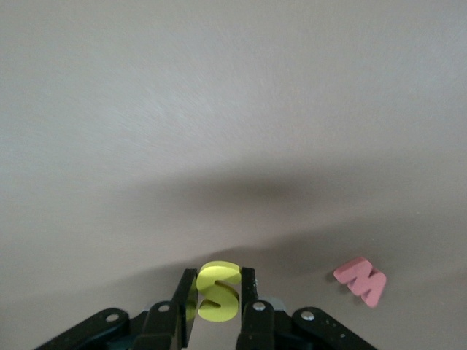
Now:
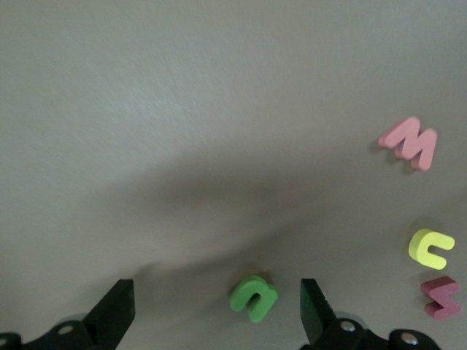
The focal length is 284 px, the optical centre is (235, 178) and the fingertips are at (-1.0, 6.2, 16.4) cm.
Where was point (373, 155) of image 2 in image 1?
[328, 283]
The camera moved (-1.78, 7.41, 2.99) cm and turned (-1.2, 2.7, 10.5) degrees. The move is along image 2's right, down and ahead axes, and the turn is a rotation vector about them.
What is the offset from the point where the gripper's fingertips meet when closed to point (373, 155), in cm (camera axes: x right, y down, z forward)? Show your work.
In image 1: (328, 283)
Lens distortion: small
Corrected for the turn = (328, 283) rotated by (1.2, -2.7, -10.5) degrees = (329, 258)
Shift in y = 258 - 155 = 103 px
Pixels from centre = 258 - 178 = 80 px
Depth = (focal length · move down - pixels from centre · move ahead) / shift = (284 · 7.41 - 80 · 2.99) / 103 = (2104.44 - 239.2) / 103 = 1865.24 / 103 = 18.1 cm
Right of the camera = (x - centre x) · depth / focal length = (373 - 235) · 18.1 / 284 = 8.8 cm
Down from the camera = (y - centre y) · depth / focal length = (155 - 178) · 18.1 / 284 = -1.5 cm
Offset = (right, down, depth) - fingertips = (8.8, -1.5, 18.1) - (-1.0, 6.2, 16.4) = (9.8, -7.7, 1.7) cm
Between the fingers? no
